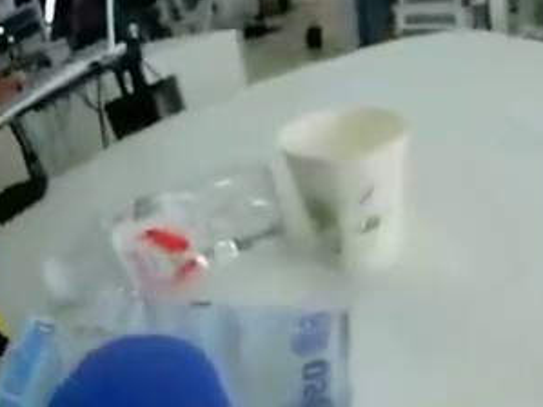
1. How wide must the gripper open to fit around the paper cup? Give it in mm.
56 mm
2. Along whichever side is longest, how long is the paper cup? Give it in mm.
93 mm
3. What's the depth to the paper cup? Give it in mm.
183 mm
